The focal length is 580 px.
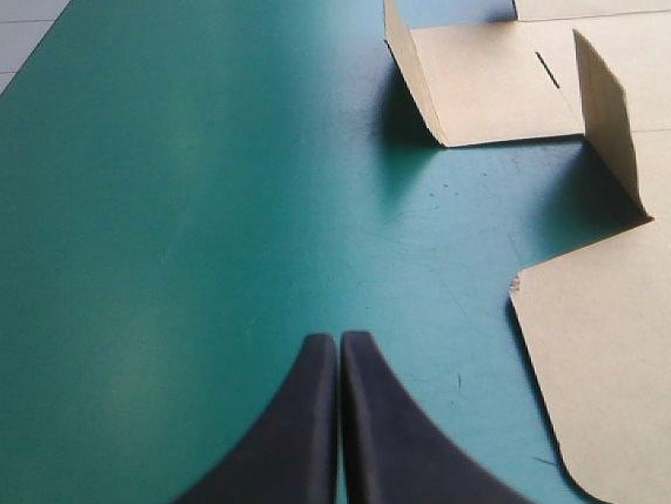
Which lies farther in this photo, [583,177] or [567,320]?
[583,177]

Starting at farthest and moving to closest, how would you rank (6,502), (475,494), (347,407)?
(6,502) → (347,407) → (475,494)

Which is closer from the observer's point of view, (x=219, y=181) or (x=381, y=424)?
(x=381, y=424)

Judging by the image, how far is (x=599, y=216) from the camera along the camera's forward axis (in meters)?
0.37

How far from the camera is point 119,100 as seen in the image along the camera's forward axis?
489 millimetres

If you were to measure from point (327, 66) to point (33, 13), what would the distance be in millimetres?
1238

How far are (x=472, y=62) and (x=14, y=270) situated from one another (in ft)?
1.28

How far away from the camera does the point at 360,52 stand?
0.53 m

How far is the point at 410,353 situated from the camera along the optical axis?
30.9cm

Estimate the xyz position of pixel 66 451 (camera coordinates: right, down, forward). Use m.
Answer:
(-0.127, 0.094, 0.283)

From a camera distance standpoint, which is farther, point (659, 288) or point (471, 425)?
point (659, 288)

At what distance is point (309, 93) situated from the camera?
1.589 ft

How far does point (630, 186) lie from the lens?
37.6 centimetres

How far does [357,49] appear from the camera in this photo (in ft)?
1.74

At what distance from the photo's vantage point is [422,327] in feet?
1.05

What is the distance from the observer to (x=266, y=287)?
1.127 ft

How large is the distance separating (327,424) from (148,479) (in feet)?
0.72

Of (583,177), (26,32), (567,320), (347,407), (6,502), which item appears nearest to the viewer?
(347,407)

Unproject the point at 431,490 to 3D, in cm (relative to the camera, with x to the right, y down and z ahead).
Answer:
(1.1, 2.7, 6.7)

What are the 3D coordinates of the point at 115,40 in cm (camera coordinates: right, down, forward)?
(-21.4, -20.7, 56.1)

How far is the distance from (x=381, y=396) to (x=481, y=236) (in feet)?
0.94

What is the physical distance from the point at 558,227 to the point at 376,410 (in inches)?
12.22

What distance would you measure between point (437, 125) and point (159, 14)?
1.103 feet
